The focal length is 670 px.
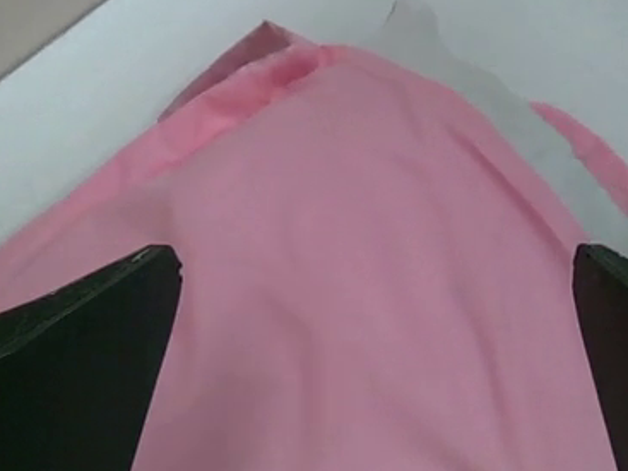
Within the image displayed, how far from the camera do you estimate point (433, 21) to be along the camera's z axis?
540 millimetres

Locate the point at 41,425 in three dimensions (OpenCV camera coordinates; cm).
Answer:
(-3.9, 2.7, 10.3)

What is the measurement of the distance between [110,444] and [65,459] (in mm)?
16

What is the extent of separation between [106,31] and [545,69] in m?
0.356

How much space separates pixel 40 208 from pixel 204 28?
0.614 ft

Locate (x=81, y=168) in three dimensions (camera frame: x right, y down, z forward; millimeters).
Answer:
(-168, -50, 509)

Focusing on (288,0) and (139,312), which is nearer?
(139,312)

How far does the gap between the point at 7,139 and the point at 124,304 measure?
440 mm

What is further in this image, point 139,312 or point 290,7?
point 290,7

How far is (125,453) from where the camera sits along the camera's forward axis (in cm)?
13.3

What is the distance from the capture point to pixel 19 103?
0.528 meters

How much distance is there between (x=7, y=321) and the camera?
10.8 centimetres

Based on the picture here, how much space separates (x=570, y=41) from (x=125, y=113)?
0.364 meters

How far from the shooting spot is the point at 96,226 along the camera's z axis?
43.7 cm

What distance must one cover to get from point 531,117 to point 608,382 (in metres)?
0.412

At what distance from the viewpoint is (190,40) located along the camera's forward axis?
0.543 m

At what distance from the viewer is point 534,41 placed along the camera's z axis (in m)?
0.533

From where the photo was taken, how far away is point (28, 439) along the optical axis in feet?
0.328

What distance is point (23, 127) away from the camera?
522 mm

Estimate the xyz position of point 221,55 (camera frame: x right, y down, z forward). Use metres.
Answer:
(-0.073, -0.143, 0.536)

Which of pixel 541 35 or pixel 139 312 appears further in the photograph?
pixel 541 35
